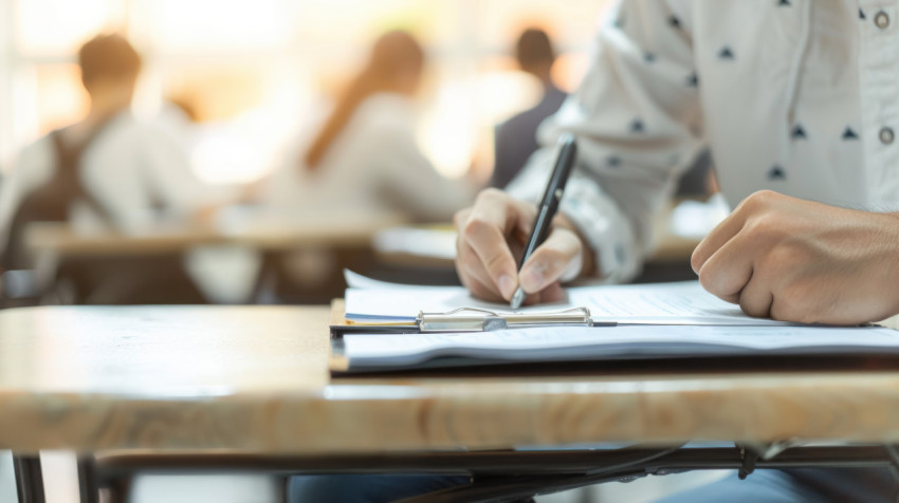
1. does the camera sit more than 100 centimetres from the black pen at (548, 203)
Answer in JSON.
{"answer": false}
2. does the camera sit more than 100 centimetres from the spot at (333, 430)
Answer in JSON.
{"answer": false}
3. does the camera sit more than 200 centimetres from the spot at (677, 52)
Answer in JSON.
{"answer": false}
